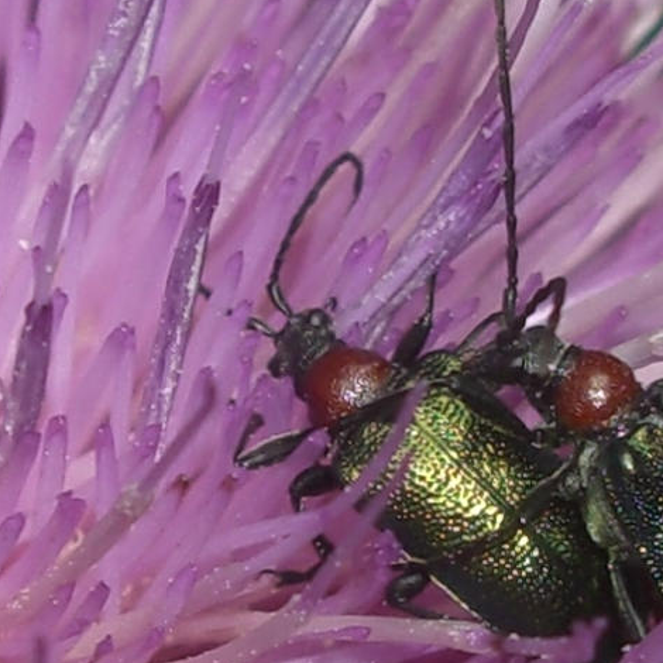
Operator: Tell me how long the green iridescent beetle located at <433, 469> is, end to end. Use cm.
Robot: 1.0 cm
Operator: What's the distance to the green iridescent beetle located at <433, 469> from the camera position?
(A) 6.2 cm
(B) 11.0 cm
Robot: A
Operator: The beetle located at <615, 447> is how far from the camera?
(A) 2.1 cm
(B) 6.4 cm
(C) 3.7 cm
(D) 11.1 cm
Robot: B
